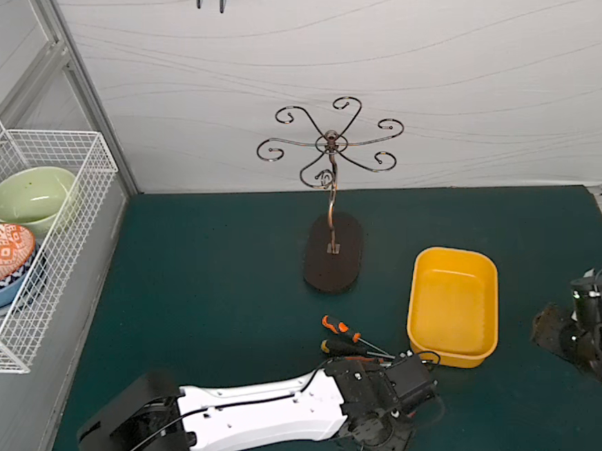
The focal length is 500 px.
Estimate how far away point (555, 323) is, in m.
0.72
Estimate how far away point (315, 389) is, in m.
0.55
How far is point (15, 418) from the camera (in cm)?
83.3
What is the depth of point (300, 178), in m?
0.79
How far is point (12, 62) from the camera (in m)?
0.84
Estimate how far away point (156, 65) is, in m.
1.00
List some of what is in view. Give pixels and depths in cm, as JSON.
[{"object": "green ceramic bowl", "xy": [34, 196], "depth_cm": 75.0}, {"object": "copper scroll hook stand", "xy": [320, 172], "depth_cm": 79.6}]
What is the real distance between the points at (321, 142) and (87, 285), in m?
0.61
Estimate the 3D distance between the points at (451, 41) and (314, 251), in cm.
51.1
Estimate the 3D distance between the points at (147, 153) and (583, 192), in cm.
106.0
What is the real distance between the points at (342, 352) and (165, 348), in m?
0.33
